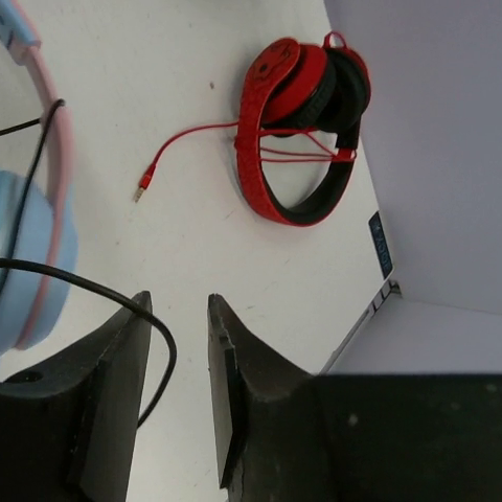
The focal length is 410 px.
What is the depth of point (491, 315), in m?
0.590
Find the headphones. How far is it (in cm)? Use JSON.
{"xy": [303, 88], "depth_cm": 36.3}
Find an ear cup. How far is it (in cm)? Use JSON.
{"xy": [349, 99], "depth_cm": 41.1}
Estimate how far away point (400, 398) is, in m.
0.032
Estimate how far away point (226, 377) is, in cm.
7.7
